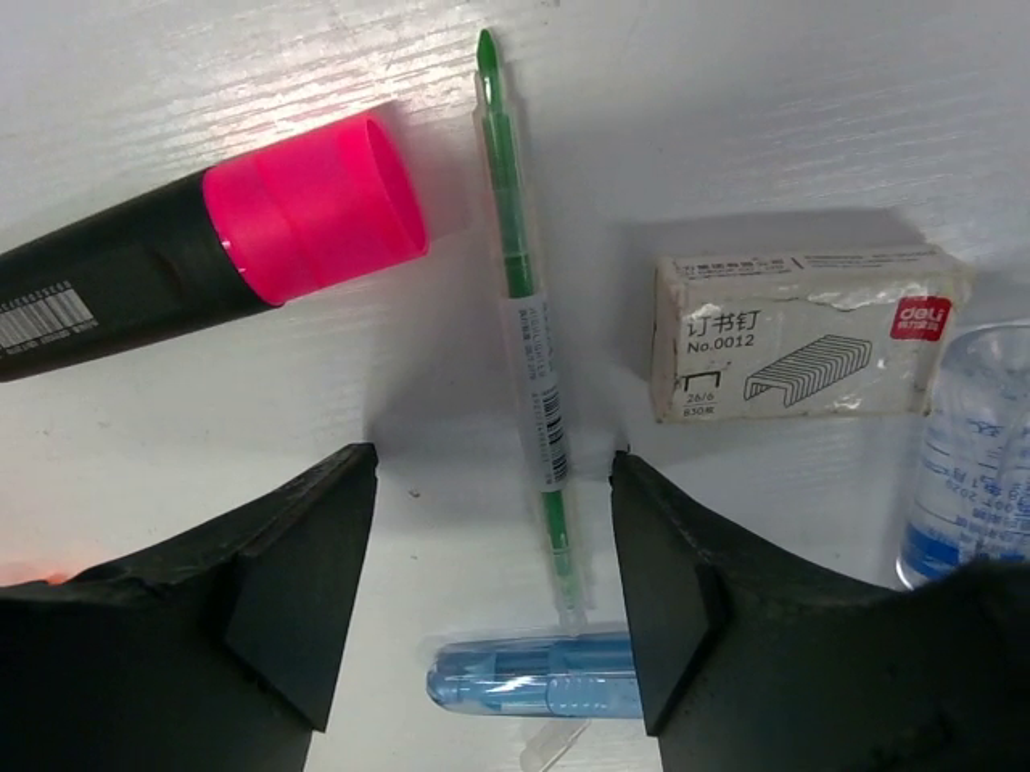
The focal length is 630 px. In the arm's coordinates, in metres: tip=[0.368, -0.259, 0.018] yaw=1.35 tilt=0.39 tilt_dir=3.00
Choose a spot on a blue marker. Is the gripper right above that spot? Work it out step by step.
Blue marker: at (581, 676)
Going straight down, the gripper lands at: (489, 457)
Offset right in the picture ≈ 0.025 m
Offset up in the picture ≈ -0.068 m
Picture right, in the arm's axes = (cos(yaw), sin(yaw)) = (cos(1.35), sin(1.35)) = (0.219, 0.976)
Picture up, in the arm's axes = (-sin(yaw), cos(yaw)) = (-0.976, 0.219)
Move = offset right * picture right + offset up * picture up = 0.025 * (0.219, 0.976) + (-0.068) * (-0.976, 0.219) = (0.072, 0.010) m
New position = tip + move = (0.368, -0.259) + (0.072, 0.010) = (0.440, -0.249) m
Distance to move = sqrt(0.072^2 + 0.010^2) = 0.073 m
Lined up (within 0.02 m)? 0.073 >= 0.02, so no
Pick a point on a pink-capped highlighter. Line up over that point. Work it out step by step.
Pink-capped highlighter: at (309, 213)
Going straight down, the gripper lands at: (489, 457)
Offset right in the picture ≈ -0.029 m
Offset up in the picture ≈ 0.061 m
Picture right, in the arm's axes = (cos(yaw), sin(yaw)) = (cos(1.35), sin(1.35)) = (0.219, 0.976)
Picture up, in the arm's axes = (-sin(yaw), cos(yaw)) = (-0.976, 0.219)
Move = offset right * picture right + offset up * picture up = -0.029 * (0.219, 0.976) + 0.061 * (-0.976, 0.219) = (-0.066, -0.015) m
New position = tip + move = (0.368, -0.259) + (-0.066, -0.015) = (0.302, -0.274) m
Distance to move = sqrt((-0.066)^2 + (-0.015)^2) = 0.068 m
Already lined up (within 0.02 m)? 0.068 >= 0.02, so no
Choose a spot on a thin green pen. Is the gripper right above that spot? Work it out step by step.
Thin green pen: at (523, 282)
Going straight down, the gripper lands at: (489, 457)
Offset right in the picture ≈ 0.007 m
Offset up in the picture ≈ 0.046 m
Picture right, in the arm's axes = (cos(yaw), sin(yaw)) = (cos(1.35), sin(1.35)) = (0.219, 0.976)
Picture up, in the arm's axes = (-sin(yaw), cos(yaw)) = (-0.976, 0.219)
Move = offset right * picture right + offset up * picture up = 0.007 * (0.219, 0.976) + 0.046 * (-0.976, 0.219) = (-0.043, 0.017) m
New position = tip + move = (0.368, -0.259) + (-0.043, 0.017) = (0.325, -0.242) m
Distance to move = sqrt((-0.043)^2 + 0.017^2) = 0.046 m
Lined up (within 0.02 m)? 0.046 >= 0.02, so no
